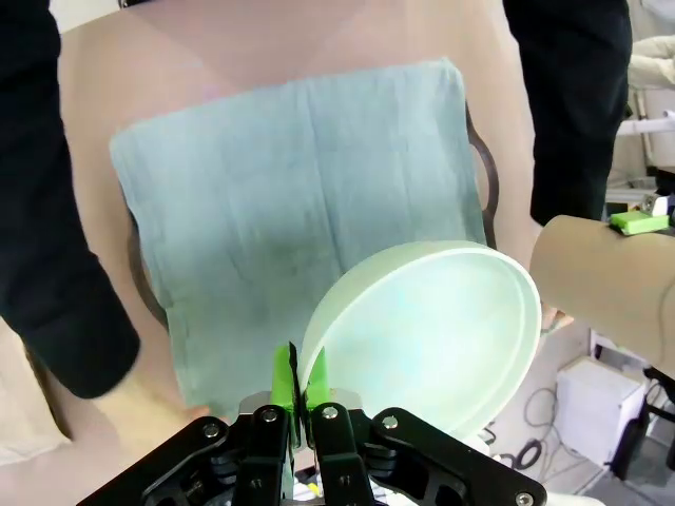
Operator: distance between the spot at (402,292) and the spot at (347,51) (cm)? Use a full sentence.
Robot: The segment joining the spot at (402,292) and the spot at (347,51) has a length of 33.9 cm.
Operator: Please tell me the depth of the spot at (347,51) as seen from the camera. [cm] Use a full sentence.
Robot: The distance between the lens and the spot at (347,51) is 39.1 cm.
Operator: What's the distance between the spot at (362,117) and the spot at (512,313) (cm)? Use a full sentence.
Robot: The 3D distance between the spot at (362,117) and the spot at (512,313) comes to 30.3 cm.
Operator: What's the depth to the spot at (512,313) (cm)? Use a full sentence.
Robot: The spot at (512,313) appears at a camera distance of 16.2 cm.
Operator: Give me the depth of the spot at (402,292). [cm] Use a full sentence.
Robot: The depth at the spot at (402,292) is 16.4 cm.
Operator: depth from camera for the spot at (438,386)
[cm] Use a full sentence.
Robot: The spot at (438,386) is at a depth of 18.1 cm.
